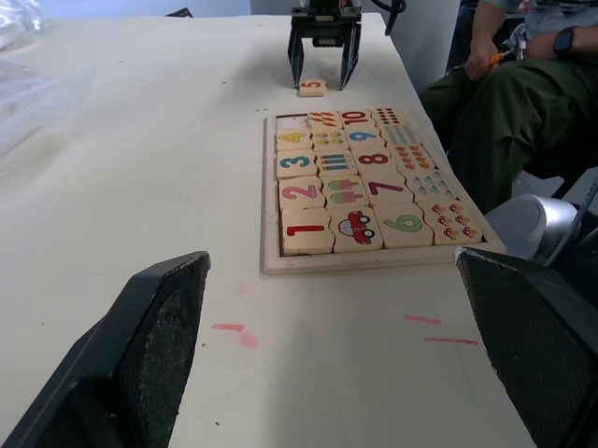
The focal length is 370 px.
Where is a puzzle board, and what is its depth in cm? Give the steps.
Pixel: (360, 196)
Endpoints: (262, 195), (457, 181)
Apparent size = sqrt((457 - 262)^2 + (195 - 181)^2) = 196 px
Real size ≈ 13.1 cm
Depth = focal length * real size / apparent size = 370 * 13.1 / 196 = 24.7 cm
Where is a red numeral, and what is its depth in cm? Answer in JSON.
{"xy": [375, 186], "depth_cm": 24.2}
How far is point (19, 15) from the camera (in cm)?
56.3
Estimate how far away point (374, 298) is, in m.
0.179
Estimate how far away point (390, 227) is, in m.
0.210
